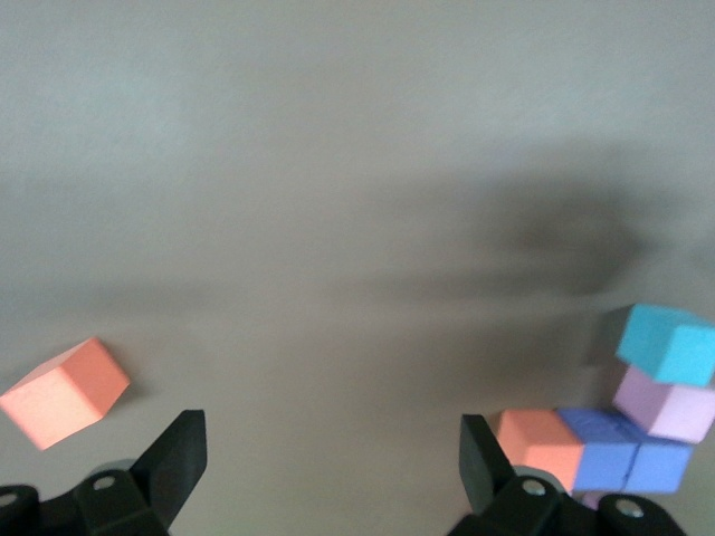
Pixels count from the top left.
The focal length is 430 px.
Q: is the pink cube at (676,412) on the gripper's right side
Options: No | Yes
A: Yes
Q: fingertips to the blue cube at (609,447) under 18 cm?
Options: No | Yes
A: No
Q: If we only count the gripper's forward direction, how far is the orange block at (70,391) from the fingertips?
Options: 13 cm | 20 cm
A: 20 cm
Q: How much reach is still needed along the approach axis to get level with the pink cube at (676,412)?
Options: 27 cm | 12 cm
A: 27 cm
Q: Determine whether the orange block at (70,391) is positioned to the right of the gripper in the frame.
Options: No | Yes
A: No
